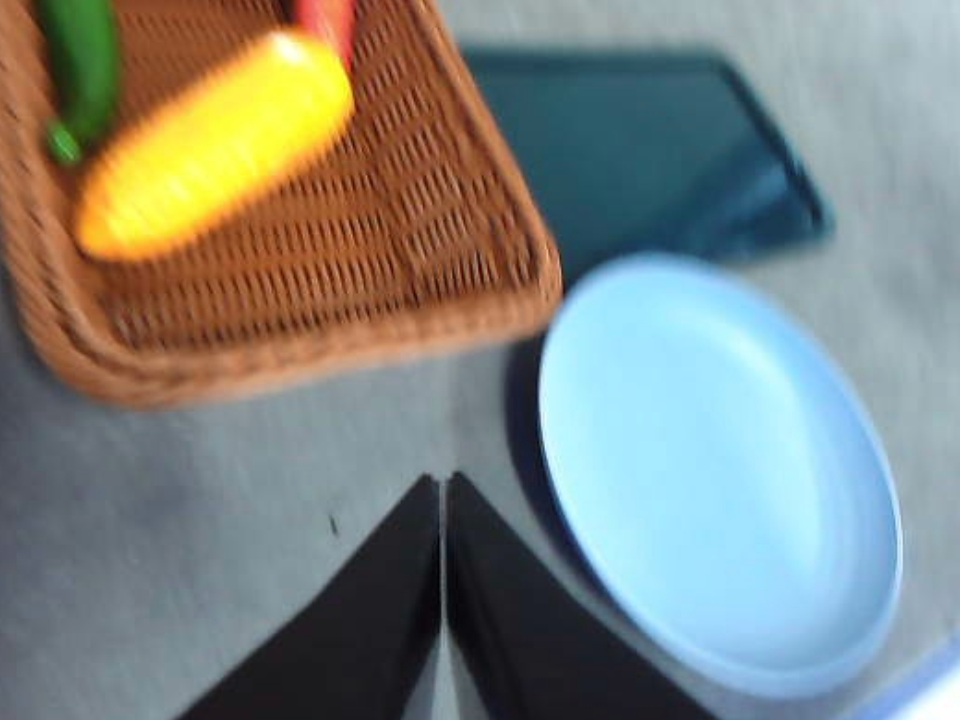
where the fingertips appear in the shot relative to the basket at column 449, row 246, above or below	below
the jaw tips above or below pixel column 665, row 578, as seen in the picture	above
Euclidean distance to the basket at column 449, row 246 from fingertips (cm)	24.9
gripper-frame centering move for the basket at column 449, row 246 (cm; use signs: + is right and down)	[0.1, 3.8]
